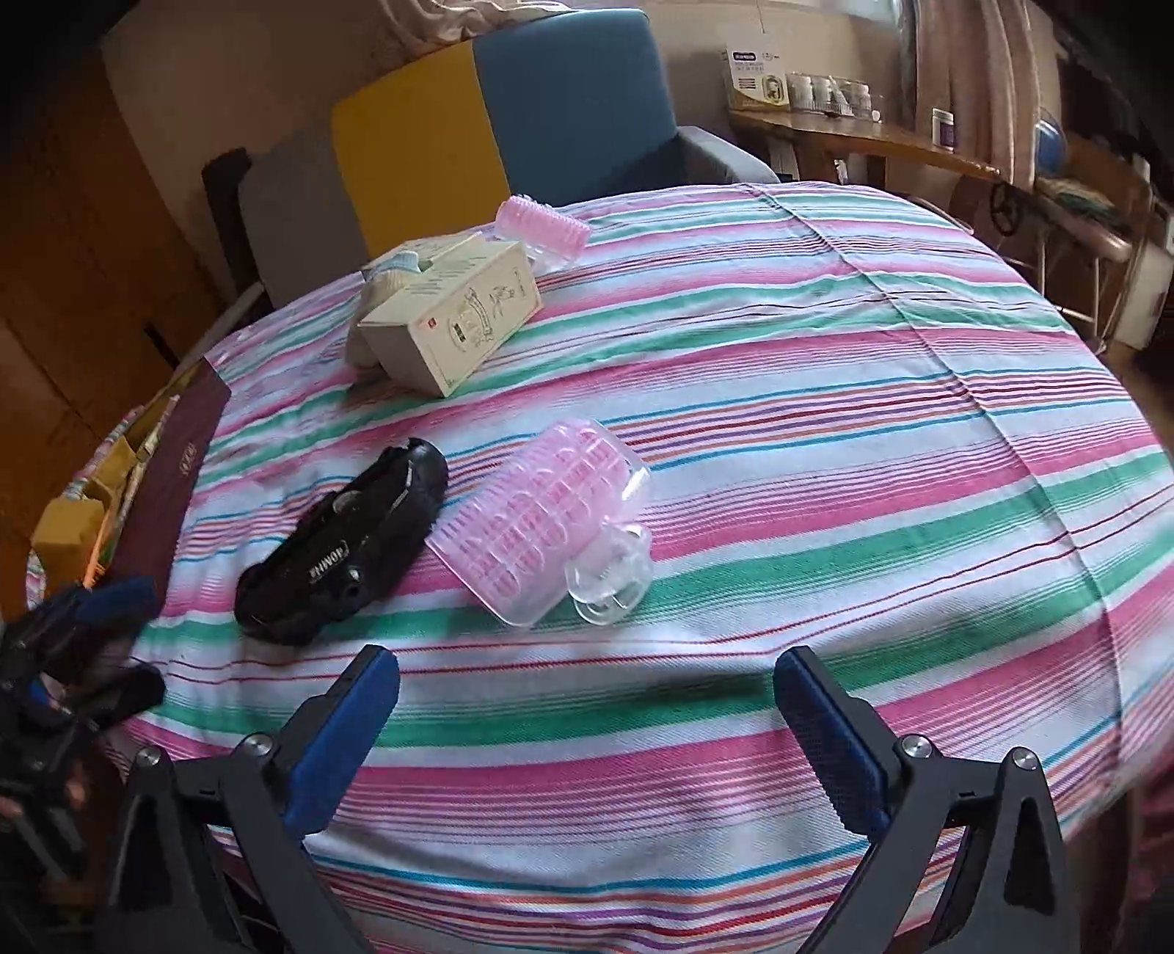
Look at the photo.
Looking through the camera, the pink hair roller at (539, 517) is about 0.13m away.
The real-world width of the pink hair roller at (539, 517) is close to 0.06m.
Along the camera's viewing axis, the striped worktop at (843, 412) is 0.16m out.
Straight-line distance, the black holder at (344, 547) to the pink hair roller at (539, 517): 0.07m.
